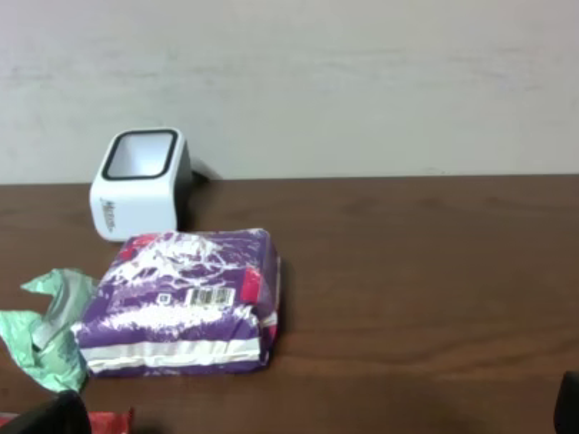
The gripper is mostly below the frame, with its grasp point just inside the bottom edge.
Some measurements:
Question: Which direction and how far sideways to align the fingertips with the green packet near (36, 334) (inches)? Return JSON. Positive means right.
Answer: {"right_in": -7}

Question: how far do I still have to push forward to be even with the purple packet near (179, 316)
(in inches) Return JSON.
Answer: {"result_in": 7}

Question: Robot, how far forward along the gripper's pointing direction is the white barcode scanner from your fingertips (inches)? Return JSON.
Answer: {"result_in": 15}

Question: Quick check: fingertips to the green packet near (36, 334), along the approach axis, how far (inches)? Return JSON.
Answer: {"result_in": 7}

Question: How far apart sideways are the gripper tips and the purple packet near (179, 316), and in what direction (inches)? Return JSON. Use signs: + is right.
Answer: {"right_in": -3}

Question: how much left or right till im lined up with the white barcode scanner
(in inches) Return JSON. Positive means right.
Answer: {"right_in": -7}

